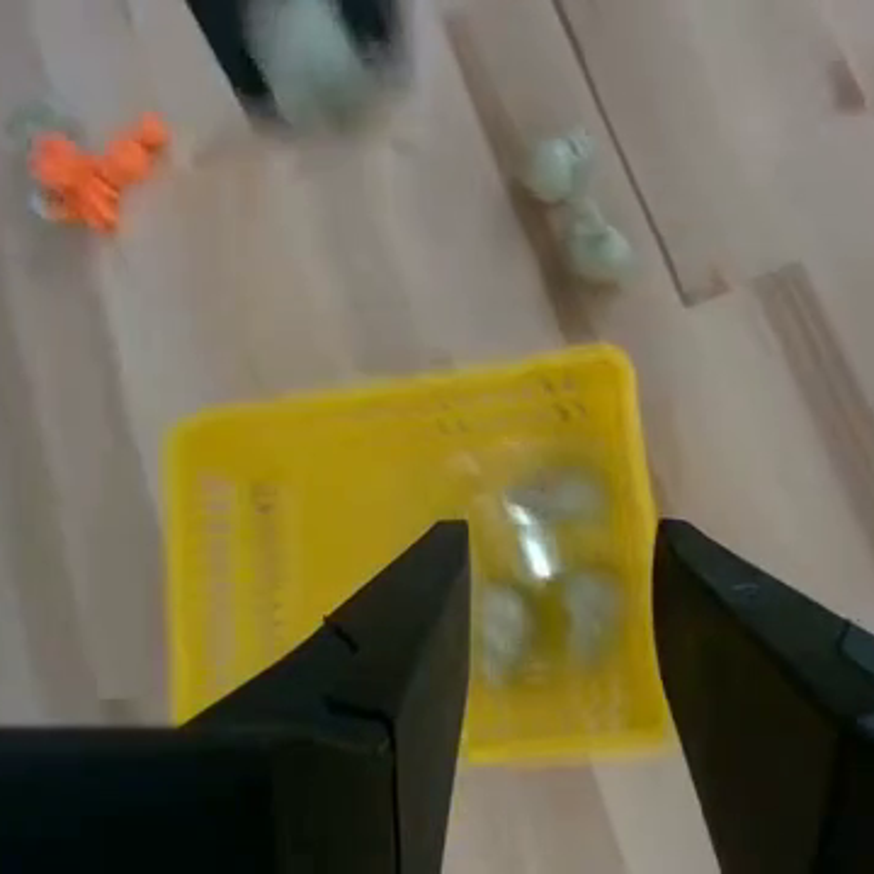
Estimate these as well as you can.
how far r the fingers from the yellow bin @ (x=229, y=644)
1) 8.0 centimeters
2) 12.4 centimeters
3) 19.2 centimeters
3
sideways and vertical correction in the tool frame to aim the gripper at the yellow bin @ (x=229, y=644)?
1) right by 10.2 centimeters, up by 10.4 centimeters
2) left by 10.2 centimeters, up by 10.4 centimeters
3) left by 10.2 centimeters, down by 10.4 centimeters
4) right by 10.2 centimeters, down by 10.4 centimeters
3
